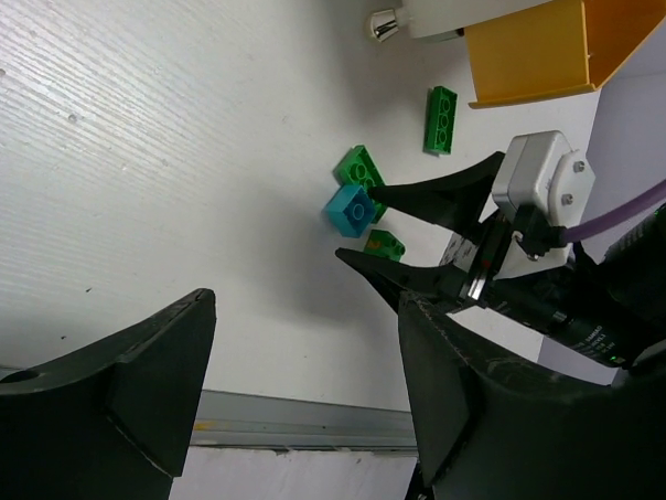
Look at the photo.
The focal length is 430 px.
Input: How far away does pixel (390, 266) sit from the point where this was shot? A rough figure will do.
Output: 0.31 metres
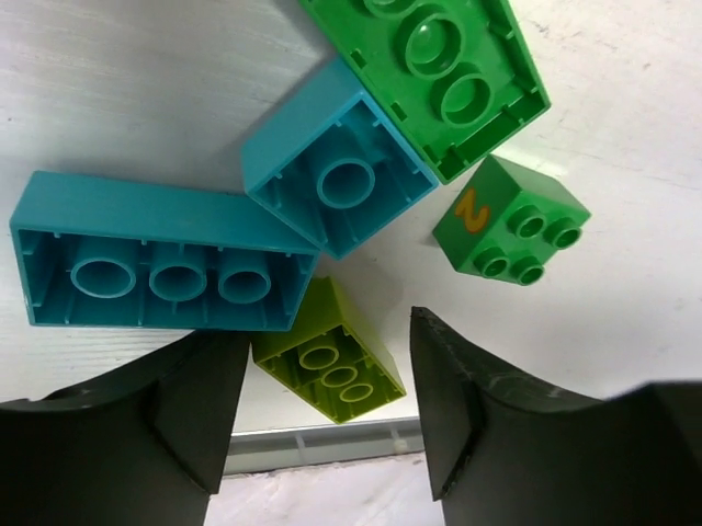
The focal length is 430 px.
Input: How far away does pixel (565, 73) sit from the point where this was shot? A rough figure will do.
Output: 0.11 metres
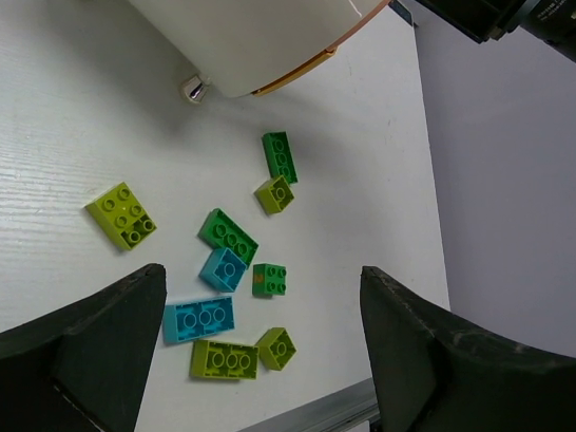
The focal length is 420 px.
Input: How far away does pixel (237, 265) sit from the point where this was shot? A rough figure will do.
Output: 0.41 metres
